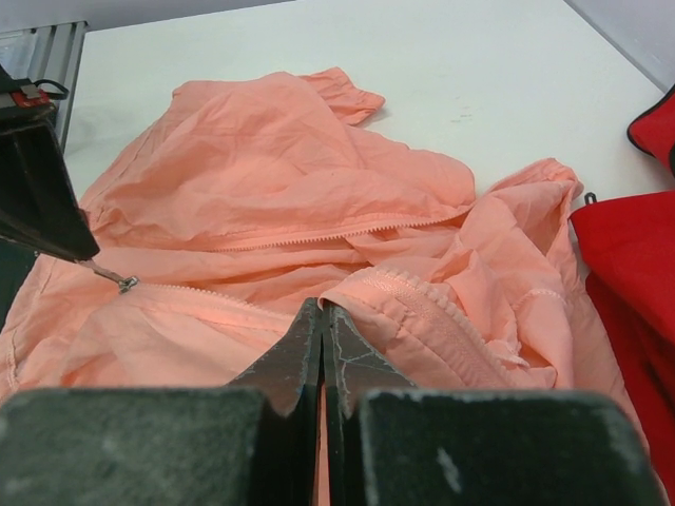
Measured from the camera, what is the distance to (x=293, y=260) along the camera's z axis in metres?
0.380

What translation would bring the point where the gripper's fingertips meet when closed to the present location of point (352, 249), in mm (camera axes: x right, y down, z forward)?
(18, -20, 239)

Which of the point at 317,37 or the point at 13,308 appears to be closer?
the point at 13,308

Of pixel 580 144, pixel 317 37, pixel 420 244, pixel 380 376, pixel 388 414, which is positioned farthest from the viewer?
pixel 317 37

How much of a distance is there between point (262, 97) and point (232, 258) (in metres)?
0.167

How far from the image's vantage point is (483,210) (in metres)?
0.336

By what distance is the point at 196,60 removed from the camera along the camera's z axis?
60.9cm

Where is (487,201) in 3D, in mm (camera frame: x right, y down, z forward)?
(110, -37, 337)

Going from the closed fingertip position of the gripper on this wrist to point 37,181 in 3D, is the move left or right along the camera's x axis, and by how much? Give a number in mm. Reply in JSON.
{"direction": "left", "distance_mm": 156}

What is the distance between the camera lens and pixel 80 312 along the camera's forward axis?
38.4cm

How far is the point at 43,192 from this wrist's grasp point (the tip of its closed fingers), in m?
0.188

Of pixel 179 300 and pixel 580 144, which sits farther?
pixel 580 144

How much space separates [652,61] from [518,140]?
246 millimetres

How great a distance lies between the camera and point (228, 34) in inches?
25.47

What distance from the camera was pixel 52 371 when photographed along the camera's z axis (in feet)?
1.099

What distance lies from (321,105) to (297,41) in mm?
259

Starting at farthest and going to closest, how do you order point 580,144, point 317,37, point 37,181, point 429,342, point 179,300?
point 317,37 > point 580,144 > point 37,181 > point 179,300 > point 429,342

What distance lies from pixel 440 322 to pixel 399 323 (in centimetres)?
1.4

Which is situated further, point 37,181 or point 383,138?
point 383,138

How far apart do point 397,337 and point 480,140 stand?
419mm

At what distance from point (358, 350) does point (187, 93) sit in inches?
19.08

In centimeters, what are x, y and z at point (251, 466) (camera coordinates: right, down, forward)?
(-0.6, 1.6, 3.3)

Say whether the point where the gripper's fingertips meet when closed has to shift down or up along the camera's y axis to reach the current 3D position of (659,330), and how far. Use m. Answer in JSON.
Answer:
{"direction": "down", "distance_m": 0.029}

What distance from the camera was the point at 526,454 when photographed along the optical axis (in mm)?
31

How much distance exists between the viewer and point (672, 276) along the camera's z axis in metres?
0.291

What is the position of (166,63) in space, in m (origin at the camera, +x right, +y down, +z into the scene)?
(-0.231, -0.255, 0.607)

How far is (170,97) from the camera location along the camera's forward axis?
56.4 cm
